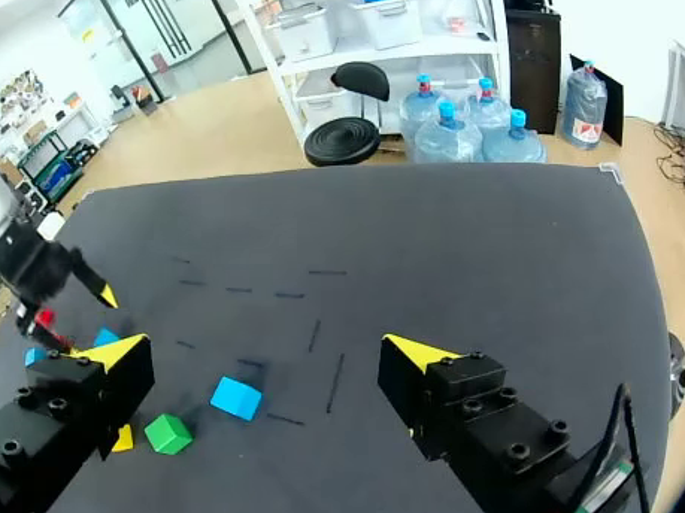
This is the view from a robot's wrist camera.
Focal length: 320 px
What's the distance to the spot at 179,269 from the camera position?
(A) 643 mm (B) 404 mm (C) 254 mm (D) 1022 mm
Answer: B
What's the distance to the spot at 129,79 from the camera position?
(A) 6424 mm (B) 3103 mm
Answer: B
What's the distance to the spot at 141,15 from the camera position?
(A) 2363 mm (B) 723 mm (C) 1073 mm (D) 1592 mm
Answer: A
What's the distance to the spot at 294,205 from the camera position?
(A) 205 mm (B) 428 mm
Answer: B
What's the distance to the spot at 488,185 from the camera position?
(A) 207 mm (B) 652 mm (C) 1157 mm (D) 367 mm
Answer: D
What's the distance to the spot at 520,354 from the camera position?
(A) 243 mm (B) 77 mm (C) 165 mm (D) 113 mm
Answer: A
